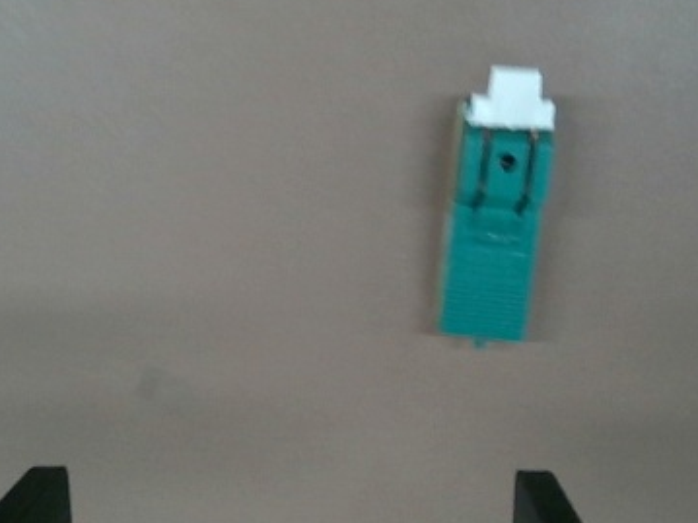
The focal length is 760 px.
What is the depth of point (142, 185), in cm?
42.4
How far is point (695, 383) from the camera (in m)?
0.41
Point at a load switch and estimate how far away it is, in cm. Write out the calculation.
Location: (498, 230)
Edges: (479, 340), (514, 69)
Size in pixels = √((514 - 479)² + (340 - 69)²) = 273 px
Physical size ≈ 13.8 cm
Distance from the camera = focal length · physical size / size in pixels = 760 · 13.8 / 273 = 38.4 cm
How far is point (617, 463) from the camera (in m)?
0.42
